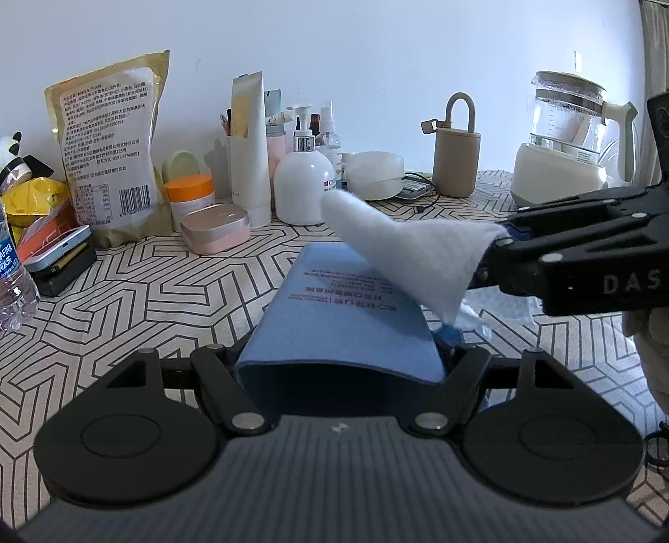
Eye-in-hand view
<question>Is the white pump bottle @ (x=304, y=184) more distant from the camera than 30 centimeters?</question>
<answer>yes</answer>
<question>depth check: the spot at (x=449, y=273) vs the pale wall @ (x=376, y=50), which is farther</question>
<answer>My answer is the pale wall @ (x=376, y=50).</answer>
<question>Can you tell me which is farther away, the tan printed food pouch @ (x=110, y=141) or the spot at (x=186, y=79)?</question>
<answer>The spot at (x=186, y=79), by depth.</answer>
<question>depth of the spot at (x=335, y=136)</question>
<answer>I'd estimate 41.0 centimeters.</answer>
